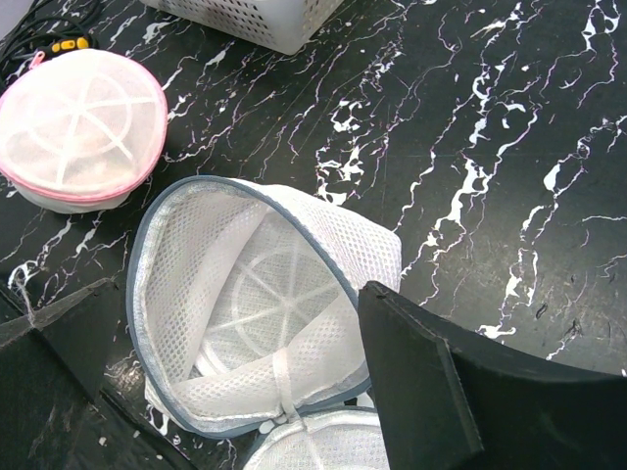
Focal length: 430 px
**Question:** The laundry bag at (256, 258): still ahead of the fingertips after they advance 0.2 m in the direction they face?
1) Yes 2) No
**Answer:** 2)

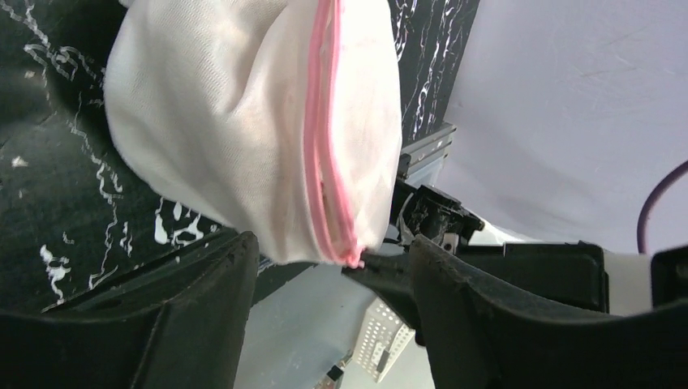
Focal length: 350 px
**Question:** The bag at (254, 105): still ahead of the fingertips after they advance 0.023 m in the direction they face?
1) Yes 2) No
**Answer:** 1)

